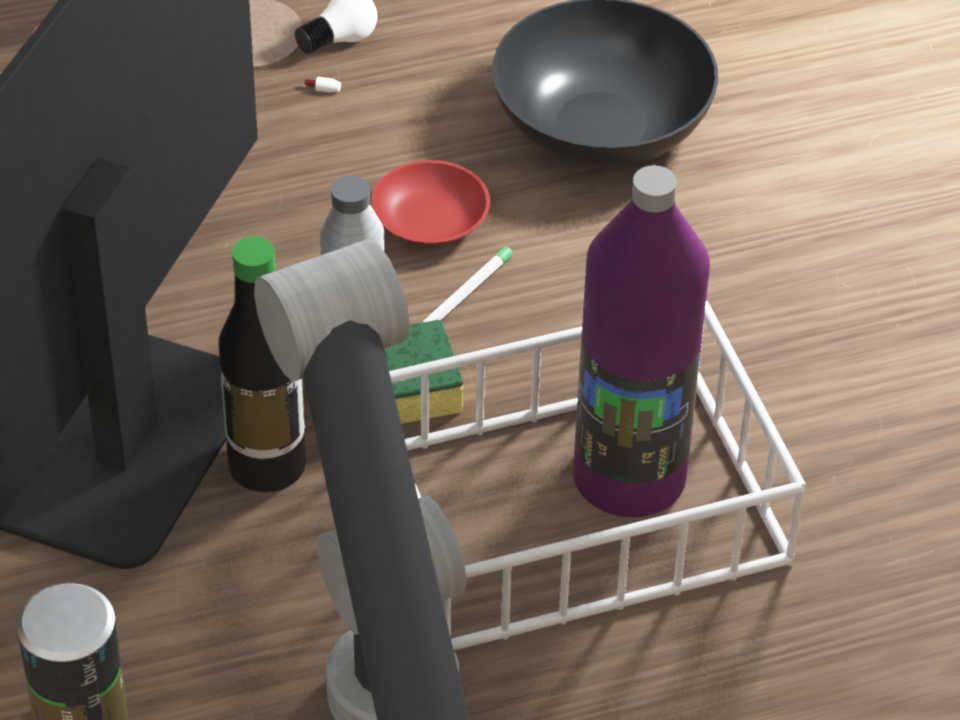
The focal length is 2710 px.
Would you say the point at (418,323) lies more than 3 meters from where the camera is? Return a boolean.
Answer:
false
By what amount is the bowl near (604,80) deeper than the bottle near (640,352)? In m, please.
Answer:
0.47 meters
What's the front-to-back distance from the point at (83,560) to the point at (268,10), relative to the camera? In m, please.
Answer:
0.43 meters
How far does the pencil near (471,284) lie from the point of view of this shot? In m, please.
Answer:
2.22 meters
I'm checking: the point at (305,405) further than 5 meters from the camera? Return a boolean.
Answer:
false
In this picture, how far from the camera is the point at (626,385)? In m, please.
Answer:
1.96 meters
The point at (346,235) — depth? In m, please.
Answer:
2.09 meters
